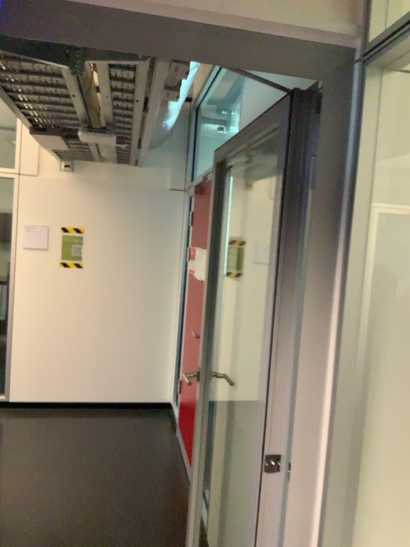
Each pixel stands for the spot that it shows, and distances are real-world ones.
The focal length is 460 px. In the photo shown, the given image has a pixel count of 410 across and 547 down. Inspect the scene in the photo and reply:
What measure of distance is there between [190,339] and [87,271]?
1197mm

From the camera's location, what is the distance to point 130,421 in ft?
13.6

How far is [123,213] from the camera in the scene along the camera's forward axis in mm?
4316

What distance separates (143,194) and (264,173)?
2.43m

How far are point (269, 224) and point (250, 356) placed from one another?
0.57 metres

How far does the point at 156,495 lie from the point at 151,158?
9.49ft

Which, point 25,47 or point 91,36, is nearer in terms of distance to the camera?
point 91,36

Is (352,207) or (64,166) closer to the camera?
(352,207)

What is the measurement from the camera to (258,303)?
6.54ft

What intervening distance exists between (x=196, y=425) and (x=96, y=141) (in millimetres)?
1987

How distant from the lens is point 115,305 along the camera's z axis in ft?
14.3

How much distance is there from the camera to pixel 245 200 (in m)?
2.18

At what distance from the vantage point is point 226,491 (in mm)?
2207

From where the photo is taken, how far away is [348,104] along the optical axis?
1.16 metres

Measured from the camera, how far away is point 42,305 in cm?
423

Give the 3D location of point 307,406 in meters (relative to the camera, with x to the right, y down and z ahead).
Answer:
(0.27, 0.37, 1.21)

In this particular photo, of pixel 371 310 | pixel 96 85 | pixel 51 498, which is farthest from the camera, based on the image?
pixel 51 498

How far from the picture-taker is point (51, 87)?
2090 millimetres

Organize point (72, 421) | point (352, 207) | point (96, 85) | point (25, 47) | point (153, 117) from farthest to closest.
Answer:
point (72, 421), point (153, 117), point (96, 85), point (25, 47), point (352, 207)

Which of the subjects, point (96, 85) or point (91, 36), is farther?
point (96, 85)

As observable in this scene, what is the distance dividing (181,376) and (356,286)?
2890 millimetres

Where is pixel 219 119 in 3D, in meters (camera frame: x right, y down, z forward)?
(0.14, -1.29, 4.02)

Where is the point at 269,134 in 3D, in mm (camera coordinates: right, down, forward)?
(207, -423, 1465)
